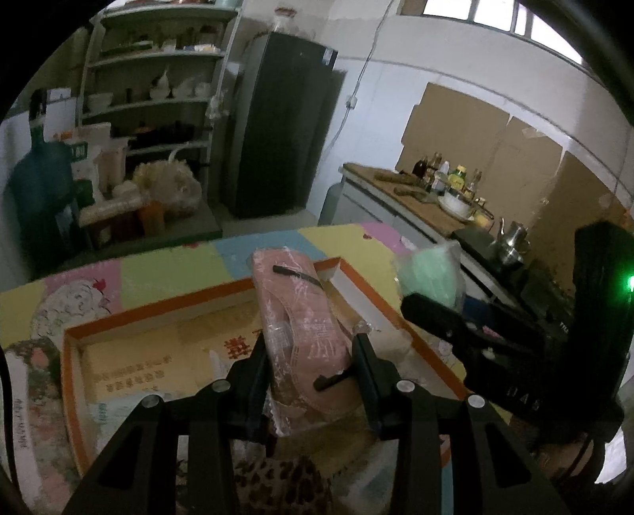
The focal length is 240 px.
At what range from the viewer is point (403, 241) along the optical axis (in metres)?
0.440

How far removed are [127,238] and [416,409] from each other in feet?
2.938

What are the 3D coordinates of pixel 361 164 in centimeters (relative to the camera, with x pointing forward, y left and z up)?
(162.1, -33.7, 82.2)

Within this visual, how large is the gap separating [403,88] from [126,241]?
1.706 m

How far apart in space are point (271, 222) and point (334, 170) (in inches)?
26.29

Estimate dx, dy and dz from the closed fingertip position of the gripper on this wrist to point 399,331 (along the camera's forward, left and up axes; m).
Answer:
(0.071, -0.074, -0.013)

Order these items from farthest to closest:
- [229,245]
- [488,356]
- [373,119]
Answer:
[373,119], [229,245], [488,356]

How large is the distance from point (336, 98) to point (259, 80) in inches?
27.08

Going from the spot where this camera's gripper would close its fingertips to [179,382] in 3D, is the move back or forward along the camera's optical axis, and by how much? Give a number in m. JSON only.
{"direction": "forward", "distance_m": 0.024}

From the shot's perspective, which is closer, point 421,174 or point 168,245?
point 168,245

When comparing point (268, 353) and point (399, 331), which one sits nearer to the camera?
point (268, 353)

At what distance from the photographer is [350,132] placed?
1.607 m

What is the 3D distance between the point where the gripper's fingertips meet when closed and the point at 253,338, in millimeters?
94

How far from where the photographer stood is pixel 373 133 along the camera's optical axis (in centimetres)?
145.4

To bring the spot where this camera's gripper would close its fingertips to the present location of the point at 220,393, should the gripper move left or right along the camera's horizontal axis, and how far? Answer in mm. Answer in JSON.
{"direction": "left", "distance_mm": 32}

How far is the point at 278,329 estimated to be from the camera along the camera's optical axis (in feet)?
0.341

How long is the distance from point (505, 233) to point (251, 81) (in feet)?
5.739

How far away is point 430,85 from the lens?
0.983 m

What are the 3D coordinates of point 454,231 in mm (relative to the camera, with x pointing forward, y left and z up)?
(724, -475, 156)

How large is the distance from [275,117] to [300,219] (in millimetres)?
919

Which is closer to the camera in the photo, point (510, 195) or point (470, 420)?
point (470, 420)

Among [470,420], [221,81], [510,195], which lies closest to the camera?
[470,420]

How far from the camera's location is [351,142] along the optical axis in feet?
5.312

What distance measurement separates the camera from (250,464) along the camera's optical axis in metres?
0.097

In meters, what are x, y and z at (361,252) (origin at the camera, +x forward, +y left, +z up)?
(0.365, -0.071, 0.036)

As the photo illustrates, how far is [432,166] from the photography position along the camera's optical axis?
1.164 m

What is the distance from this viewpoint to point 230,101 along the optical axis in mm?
1417
